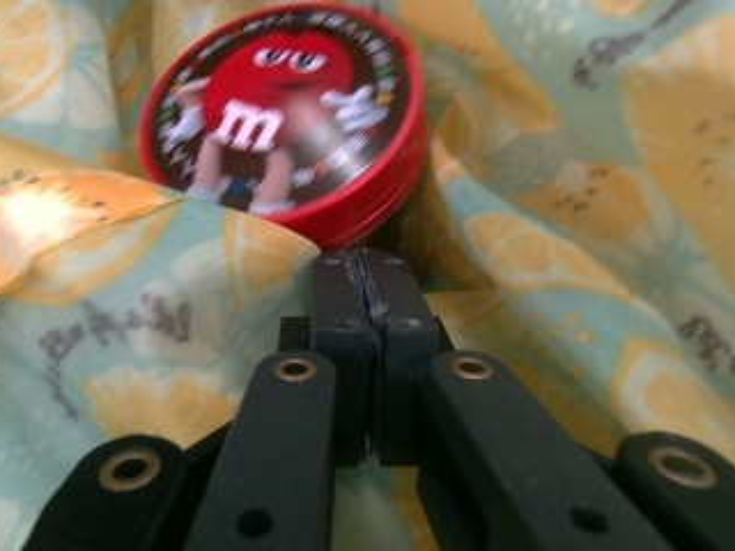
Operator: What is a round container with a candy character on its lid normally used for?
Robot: It is normally used to hold sweets or other small items.
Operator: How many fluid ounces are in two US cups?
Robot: Two US cups equal 16 US fluid ounces.
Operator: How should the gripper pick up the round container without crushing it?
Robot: Grip its sides gently.
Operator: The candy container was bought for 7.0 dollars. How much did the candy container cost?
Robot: 7.0 dollars
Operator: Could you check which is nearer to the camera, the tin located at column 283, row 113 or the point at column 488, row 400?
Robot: the point at column 488, row 400
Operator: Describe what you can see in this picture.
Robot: A round container with a cartoon character on its lid rests on rumpled fabric printed with citrus slices and other fruit. A black gripper with its jaws closed reaches in from the bottom of the view.
